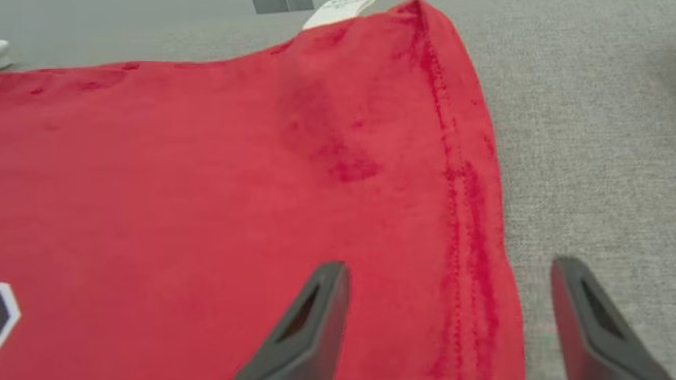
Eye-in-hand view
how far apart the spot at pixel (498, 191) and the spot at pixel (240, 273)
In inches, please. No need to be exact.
3 inches
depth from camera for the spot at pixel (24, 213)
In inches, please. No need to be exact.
8 inches
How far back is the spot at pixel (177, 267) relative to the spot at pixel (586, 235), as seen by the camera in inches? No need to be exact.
1 inch
